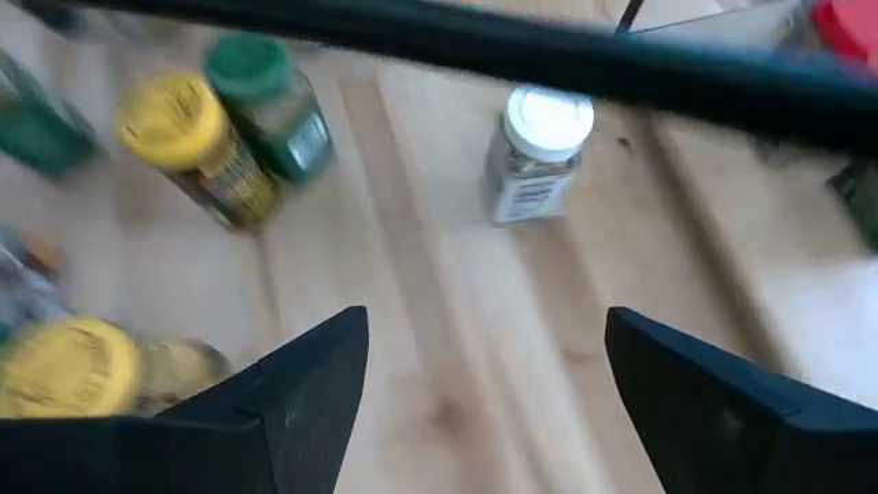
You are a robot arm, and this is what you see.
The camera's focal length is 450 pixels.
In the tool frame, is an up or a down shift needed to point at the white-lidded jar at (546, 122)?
Up.
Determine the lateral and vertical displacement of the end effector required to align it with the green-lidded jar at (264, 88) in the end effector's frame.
Left: 4.1 in and up: 2.1 in.
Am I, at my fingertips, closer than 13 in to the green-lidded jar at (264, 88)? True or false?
True.
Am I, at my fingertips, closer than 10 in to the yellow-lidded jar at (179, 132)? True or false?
True.
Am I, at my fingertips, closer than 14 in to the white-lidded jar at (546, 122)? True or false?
True.
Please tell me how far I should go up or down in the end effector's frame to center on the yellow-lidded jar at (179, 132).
Up: 1.3 in.
